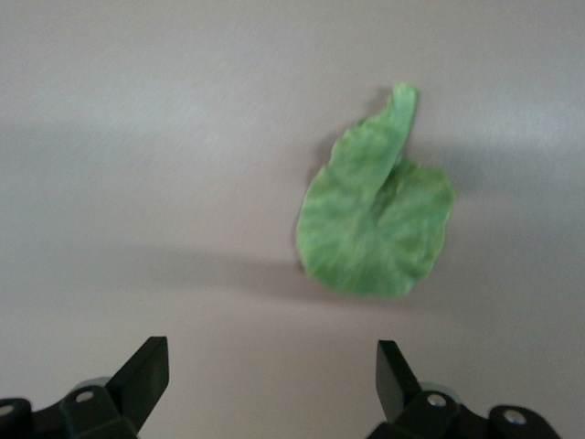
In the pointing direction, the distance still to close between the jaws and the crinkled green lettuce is 9.1 centimeters.
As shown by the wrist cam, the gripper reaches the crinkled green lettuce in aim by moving up.
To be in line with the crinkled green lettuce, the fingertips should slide 6.8 centimeters to the right.
